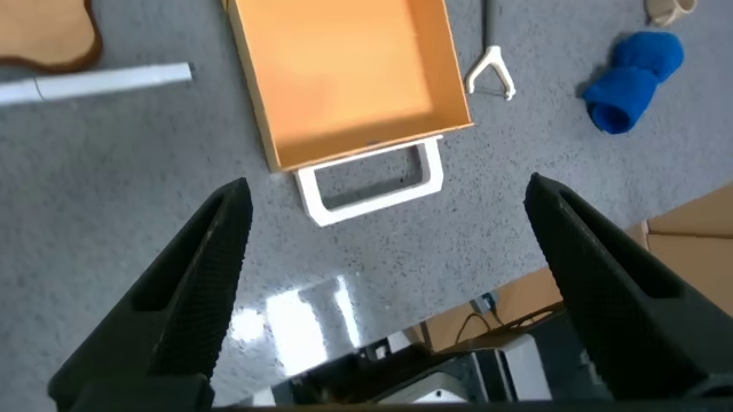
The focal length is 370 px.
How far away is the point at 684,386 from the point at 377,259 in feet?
1.10

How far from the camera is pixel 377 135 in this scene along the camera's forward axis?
39.3 cm

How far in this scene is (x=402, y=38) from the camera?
404 mm

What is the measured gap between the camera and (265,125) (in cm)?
31.7

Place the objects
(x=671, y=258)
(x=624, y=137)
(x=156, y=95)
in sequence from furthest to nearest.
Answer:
(x=671, y=258), (x=624, y=137), (x=156, y=95)

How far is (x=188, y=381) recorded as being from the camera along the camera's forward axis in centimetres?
5.9

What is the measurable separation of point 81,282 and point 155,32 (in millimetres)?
221

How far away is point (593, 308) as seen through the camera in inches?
3.32

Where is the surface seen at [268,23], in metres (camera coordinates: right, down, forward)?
(-0.086, -0.172, 0.349)

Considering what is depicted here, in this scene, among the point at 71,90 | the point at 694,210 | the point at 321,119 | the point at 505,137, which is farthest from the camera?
the point at 694,210

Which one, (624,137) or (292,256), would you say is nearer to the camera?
(292,256)

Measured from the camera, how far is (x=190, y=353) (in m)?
0.08

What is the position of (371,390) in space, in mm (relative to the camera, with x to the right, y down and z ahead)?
(16, 239, 473)

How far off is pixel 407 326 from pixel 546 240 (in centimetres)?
32.5

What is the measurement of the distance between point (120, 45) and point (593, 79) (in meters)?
0.56

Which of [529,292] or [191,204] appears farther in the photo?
[529,292]

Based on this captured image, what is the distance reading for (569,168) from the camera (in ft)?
1.61

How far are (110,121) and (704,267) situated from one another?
1.99 m

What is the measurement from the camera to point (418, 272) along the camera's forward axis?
41.1 cm

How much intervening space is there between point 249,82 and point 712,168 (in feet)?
2.41

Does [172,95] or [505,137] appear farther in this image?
[505,137]

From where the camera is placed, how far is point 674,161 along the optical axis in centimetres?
56.8

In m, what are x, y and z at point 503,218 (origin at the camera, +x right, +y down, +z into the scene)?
(0.176, 0.016, 0.452)
